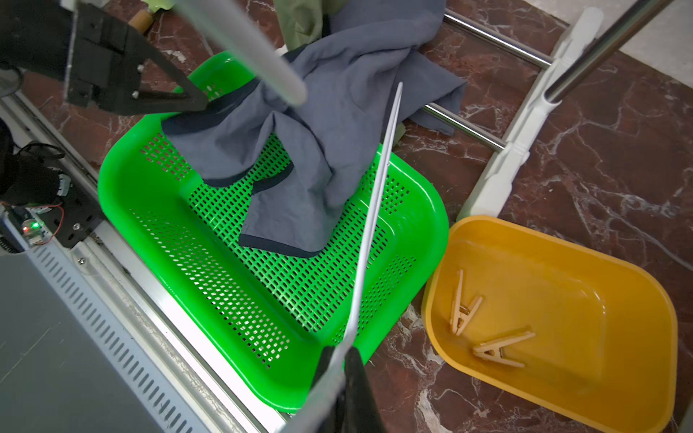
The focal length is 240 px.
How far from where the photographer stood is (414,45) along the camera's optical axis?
1.099 ft

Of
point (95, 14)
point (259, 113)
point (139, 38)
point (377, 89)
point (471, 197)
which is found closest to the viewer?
point (95, 14)

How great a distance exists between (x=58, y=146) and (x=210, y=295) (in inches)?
16.79

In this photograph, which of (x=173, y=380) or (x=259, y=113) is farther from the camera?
(x=173, y=380)

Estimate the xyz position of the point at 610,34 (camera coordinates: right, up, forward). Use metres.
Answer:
(0.279, 0.176, 0.249)

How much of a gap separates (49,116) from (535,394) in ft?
2.698

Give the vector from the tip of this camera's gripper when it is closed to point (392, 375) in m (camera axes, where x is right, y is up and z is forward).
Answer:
(0.068, -0.138, 0.216)

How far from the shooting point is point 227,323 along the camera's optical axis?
258 millimetres

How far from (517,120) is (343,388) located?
43.0cm

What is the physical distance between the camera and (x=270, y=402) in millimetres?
225

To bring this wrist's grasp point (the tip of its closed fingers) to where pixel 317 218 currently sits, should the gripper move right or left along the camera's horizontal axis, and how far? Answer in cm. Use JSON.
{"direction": "left", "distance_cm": 2.8}

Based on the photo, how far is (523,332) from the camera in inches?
12.25

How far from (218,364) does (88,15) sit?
0.354 m

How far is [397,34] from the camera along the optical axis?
0.317 m

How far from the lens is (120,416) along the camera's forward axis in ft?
1.035

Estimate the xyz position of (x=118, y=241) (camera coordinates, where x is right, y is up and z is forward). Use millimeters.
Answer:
(-339, -34, 375)

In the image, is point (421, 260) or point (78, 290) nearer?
point (421, 260)

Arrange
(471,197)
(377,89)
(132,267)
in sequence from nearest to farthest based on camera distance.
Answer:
(377,89), (471,197), (132,267)

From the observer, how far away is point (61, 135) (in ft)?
1.403

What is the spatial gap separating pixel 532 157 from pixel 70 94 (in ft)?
1.741

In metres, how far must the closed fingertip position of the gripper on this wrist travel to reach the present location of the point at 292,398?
0.174

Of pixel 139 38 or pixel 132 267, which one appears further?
pixel 132 267

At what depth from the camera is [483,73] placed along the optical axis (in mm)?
413

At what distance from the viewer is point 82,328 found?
0.345 metres

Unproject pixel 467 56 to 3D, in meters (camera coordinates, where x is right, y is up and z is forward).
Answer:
(0.225, 0.262, 0.422)

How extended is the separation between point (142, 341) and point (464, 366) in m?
0.411

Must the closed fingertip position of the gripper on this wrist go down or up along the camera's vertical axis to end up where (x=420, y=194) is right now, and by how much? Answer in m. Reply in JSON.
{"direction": "up", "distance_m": 0.075}
